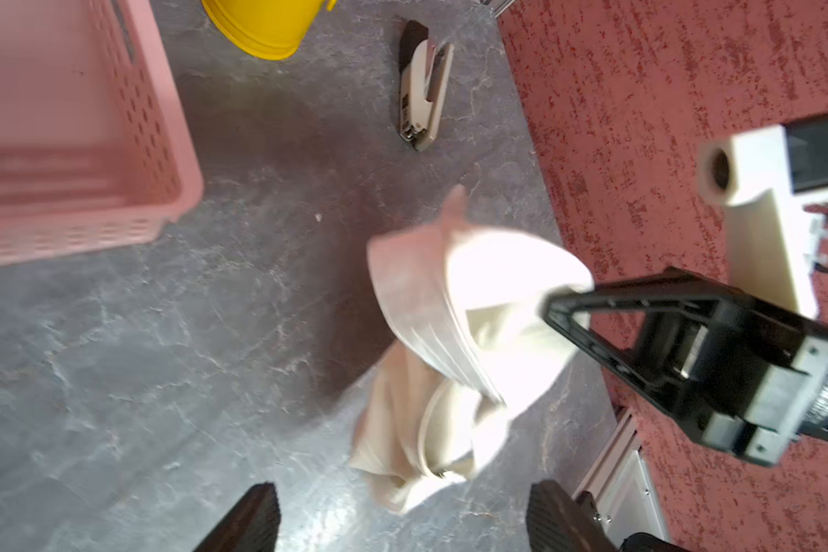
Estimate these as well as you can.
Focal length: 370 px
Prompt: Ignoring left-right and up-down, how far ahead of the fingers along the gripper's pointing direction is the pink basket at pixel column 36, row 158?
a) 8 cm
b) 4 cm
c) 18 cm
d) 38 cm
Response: c

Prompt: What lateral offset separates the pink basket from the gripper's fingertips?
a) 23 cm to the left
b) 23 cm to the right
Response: a

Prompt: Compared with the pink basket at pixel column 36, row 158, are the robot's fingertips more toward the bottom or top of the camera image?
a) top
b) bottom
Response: b

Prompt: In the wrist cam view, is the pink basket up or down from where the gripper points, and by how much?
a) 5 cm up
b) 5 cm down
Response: a

